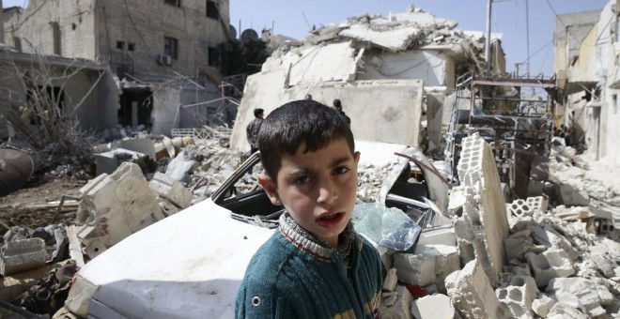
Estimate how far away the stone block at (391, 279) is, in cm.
292.6
